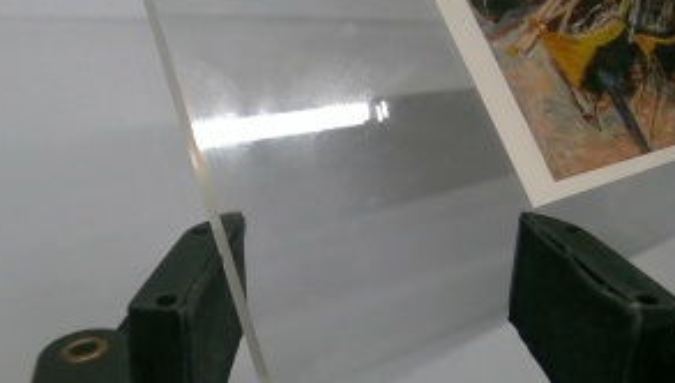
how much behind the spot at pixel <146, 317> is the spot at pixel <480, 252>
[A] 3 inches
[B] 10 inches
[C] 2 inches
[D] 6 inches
[D] 6 inches
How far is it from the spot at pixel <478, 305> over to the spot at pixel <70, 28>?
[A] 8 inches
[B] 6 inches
[A] 8 inches
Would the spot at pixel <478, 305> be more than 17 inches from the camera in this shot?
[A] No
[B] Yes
[A] No
